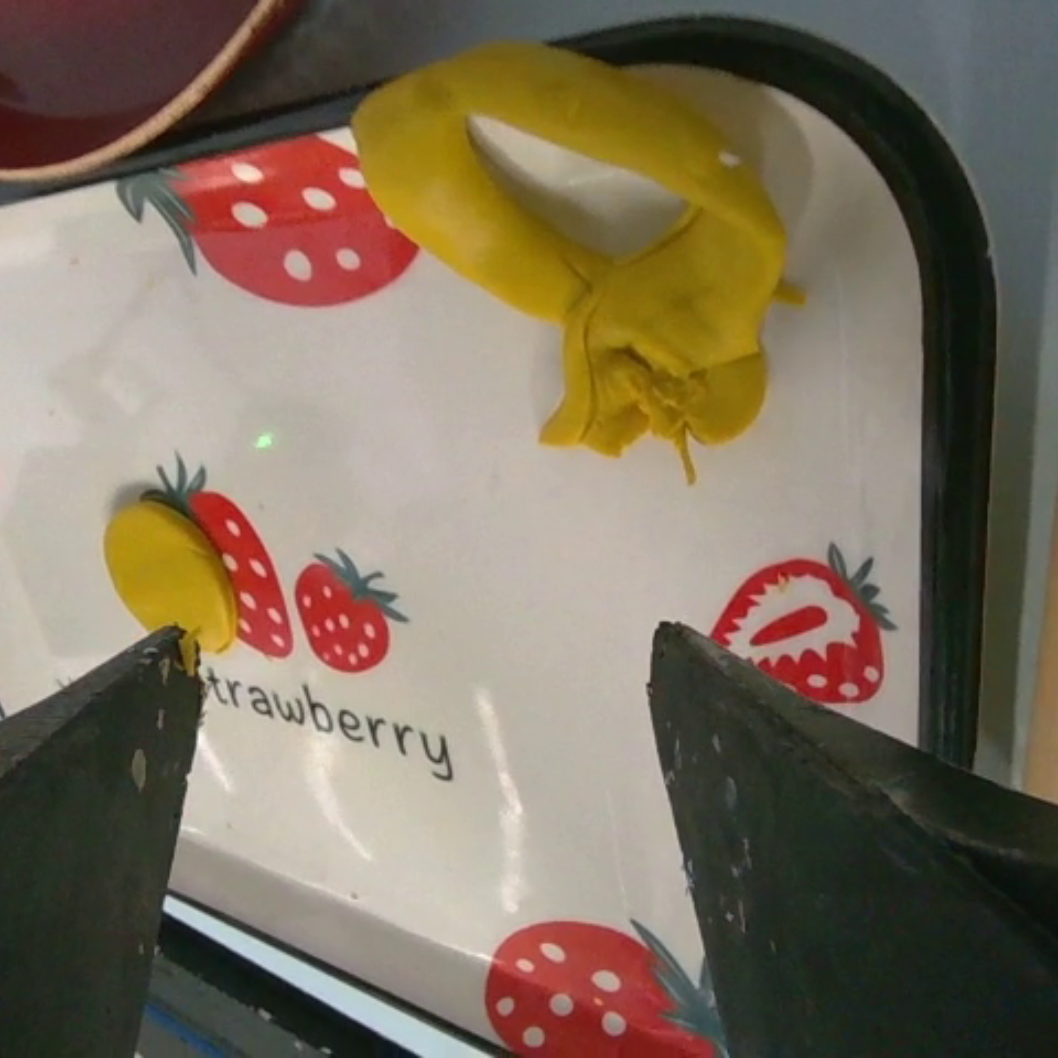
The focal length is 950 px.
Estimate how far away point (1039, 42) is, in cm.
12.0
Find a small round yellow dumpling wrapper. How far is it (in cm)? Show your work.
Position in the image: (168, 571)
Opposite edges: (122, 509), (222, 649)
Apparent size = √((222 − 122)² + (649 − 509)²) = 172 px
Real size ≈ 5.2 cm
Depth = focal length × real size / apparent size = 950 × 5.2 / 172 = 28.7 cm
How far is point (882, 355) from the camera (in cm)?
14.3
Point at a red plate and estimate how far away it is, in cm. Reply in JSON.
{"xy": [18, 89], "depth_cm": 23.3}
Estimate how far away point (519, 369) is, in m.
0.19
